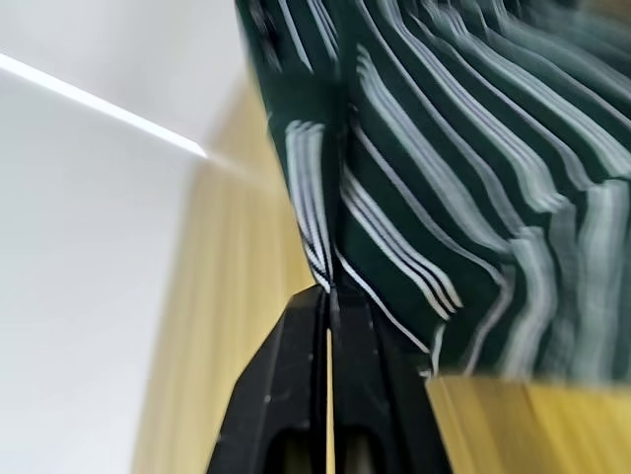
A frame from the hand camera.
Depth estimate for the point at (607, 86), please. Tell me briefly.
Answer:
The depth is 15.3 centimetres.
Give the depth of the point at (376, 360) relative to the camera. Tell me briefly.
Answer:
6.3 centimetres or so.
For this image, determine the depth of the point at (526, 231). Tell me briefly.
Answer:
The point at (526, 231) sits about 15.6 centimetres away.
